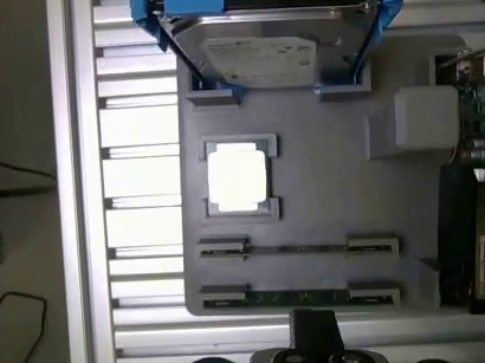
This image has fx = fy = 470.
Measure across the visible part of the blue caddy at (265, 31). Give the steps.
Actual span ~ 11.1 cm
Edges: (152, 35), (383, 28)
Span in pixels = sqrt((383 - 152)**2 + (35 - 28)**2) = 231 px
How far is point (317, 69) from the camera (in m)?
0.30
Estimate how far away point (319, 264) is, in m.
0.35
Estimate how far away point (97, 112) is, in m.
0.37
